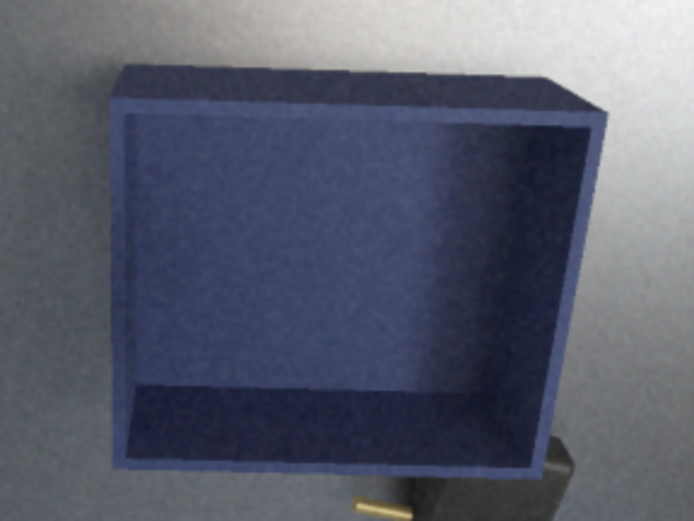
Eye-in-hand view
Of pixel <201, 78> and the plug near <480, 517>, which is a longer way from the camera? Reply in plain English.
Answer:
The plug near <480, 517> is the more distant one.
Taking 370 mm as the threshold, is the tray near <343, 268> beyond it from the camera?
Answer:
No
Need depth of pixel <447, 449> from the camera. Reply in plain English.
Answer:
Depth: 216 mm.
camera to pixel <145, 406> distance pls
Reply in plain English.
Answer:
219 mm, roughly.
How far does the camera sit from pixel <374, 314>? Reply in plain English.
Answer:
About 230 mm from the camera.
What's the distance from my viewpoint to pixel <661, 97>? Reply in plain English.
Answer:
Its depth is about 223 mm.
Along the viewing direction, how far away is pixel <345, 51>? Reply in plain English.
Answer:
208 mm from the camera.
